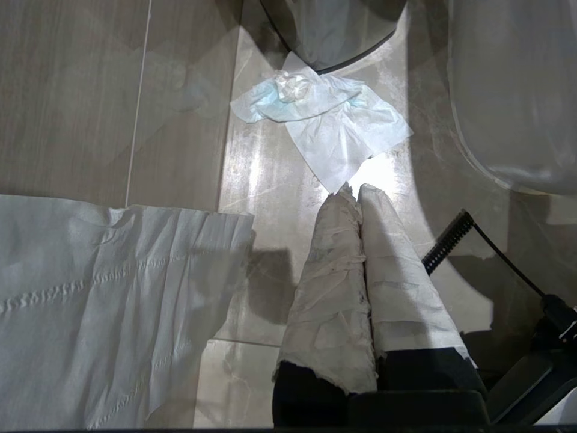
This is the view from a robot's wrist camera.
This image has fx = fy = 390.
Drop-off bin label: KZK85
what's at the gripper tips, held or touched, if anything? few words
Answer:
corner of a crumpled white tissue-like sheet
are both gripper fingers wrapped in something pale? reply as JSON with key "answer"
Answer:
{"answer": "yes"}
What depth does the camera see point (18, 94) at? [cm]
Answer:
Looks like 24.1 centimeters.
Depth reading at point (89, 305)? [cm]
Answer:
12.6 centimeters, roughly.
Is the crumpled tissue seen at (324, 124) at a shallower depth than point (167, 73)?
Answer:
No.
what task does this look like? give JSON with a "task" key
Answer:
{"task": "picking up a crumpled white tissue from the floor"}
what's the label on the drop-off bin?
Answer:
The drop-off bin label is KZK85.
